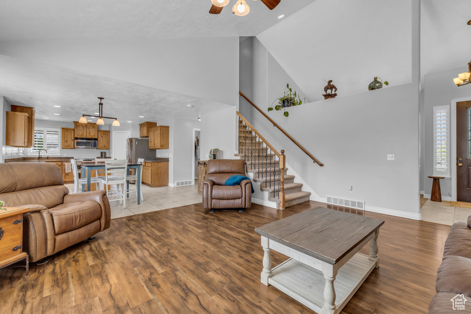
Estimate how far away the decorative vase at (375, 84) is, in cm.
413.3
